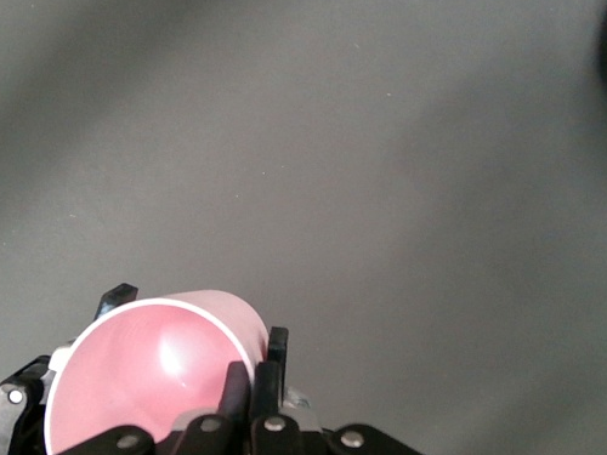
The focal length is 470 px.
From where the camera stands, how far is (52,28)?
0.505 meters

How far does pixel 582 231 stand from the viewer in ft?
1.845

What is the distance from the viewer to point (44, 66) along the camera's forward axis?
1.693 ft

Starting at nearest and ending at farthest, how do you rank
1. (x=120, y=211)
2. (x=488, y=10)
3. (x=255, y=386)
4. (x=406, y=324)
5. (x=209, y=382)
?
1. (x=255, y=386)
2. (x=209, y=382)
3. (x=488, y=10)
4. (x=120, y=211)
5. (x=406, y=324)

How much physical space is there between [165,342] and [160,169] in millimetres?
366

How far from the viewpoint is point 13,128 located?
1.754 ft

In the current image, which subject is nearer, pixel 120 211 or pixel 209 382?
pixel 209 382

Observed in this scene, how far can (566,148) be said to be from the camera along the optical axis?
21.11 inches

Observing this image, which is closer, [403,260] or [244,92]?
[244,92]

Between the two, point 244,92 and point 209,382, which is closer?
point 209,382

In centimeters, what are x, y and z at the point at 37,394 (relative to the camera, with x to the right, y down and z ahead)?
(-13.3, 8.3, 22.4)

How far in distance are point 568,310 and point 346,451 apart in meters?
0.578

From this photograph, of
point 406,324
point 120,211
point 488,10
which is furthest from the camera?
point 406,324

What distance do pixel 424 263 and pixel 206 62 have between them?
13.57 inches

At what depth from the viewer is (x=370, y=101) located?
0.524 m

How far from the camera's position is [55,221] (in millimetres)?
566

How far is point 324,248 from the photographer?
573mm

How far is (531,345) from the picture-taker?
23.76 inches

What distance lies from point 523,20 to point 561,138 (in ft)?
0.442

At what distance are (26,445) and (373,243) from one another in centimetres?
42.0

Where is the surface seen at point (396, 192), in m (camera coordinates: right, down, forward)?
(0.107, -0.041, 0.552)

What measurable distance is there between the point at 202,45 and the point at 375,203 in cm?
26.4

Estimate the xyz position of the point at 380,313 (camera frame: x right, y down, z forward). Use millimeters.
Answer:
(96, 108, 595)
